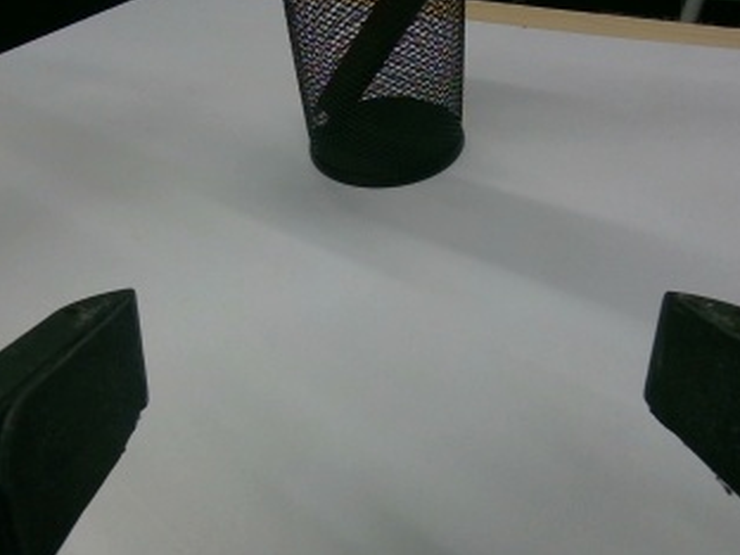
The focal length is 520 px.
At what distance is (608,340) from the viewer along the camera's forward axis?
18.2 centimetres

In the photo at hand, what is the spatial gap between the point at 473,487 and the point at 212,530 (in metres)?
0.08

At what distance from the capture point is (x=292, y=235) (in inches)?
9.32

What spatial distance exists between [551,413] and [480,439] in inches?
0.97

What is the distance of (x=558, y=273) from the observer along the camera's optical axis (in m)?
0.21

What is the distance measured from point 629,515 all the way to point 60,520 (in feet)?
0.46

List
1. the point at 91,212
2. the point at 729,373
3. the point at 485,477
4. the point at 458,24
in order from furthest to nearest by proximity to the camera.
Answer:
the point at 91,212, the point at 458,24, the point at 485,477, the point at 729,373

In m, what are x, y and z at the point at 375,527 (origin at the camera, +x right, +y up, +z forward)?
(0.002, -0.070, 0.145)

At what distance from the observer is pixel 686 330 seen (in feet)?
0.27

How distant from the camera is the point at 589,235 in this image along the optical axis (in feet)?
0.72

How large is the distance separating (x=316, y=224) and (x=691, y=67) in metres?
0.24

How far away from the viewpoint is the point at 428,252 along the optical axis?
220 mm

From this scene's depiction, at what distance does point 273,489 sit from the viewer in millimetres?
155

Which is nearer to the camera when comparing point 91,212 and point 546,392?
point 546,392

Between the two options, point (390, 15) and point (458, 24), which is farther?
point (458, 24)

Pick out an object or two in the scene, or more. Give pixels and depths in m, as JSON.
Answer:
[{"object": "cup", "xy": [380, 81], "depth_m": 0.216}]

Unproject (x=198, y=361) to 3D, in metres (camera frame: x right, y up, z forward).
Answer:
(-0.065, -0.032, 0.191)

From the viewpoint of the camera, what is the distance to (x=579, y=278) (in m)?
0.20
